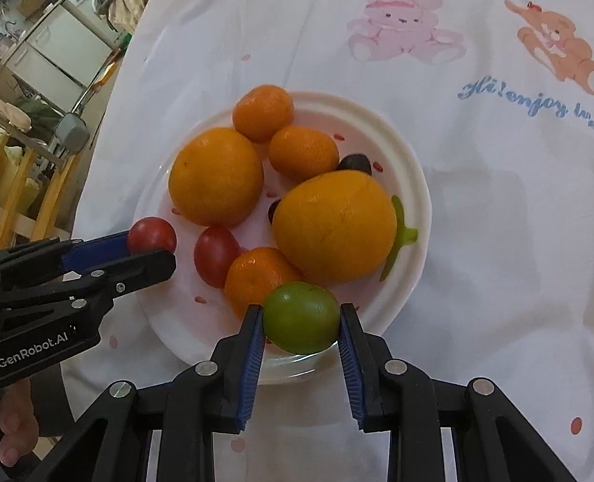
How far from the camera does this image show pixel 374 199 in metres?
0.132

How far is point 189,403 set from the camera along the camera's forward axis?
2.49 inches

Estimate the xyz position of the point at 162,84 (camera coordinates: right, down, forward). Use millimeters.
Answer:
(-144, -167, 258)

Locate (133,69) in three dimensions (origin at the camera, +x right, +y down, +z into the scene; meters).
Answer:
(-0.207, -0.215, 0.282)

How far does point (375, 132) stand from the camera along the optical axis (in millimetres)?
172

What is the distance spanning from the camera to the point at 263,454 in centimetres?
13.7

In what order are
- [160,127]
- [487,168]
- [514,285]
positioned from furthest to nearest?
1. [160,127]
2. [487,168]
3. [514,285]

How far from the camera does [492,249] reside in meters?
0.135

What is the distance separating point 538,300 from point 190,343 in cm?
20.0

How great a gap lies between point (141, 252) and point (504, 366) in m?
0.204

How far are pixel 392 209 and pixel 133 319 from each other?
19.6cm

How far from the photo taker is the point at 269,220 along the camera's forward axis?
193 millimetres

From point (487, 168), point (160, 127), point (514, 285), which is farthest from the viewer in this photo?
point (160, 127)

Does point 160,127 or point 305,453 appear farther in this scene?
point 160,127

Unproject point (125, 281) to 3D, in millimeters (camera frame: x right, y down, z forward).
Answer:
(-84, 20, 126)

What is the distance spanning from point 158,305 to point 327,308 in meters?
0.119

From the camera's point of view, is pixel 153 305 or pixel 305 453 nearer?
pixel 305 453

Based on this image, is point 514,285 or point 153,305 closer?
point 514,285

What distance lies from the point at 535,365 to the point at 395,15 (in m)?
0.310

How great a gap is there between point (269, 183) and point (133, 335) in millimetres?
153

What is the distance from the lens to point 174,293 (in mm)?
184

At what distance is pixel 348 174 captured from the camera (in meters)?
0.138

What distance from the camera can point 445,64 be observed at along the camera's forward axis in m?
0.182
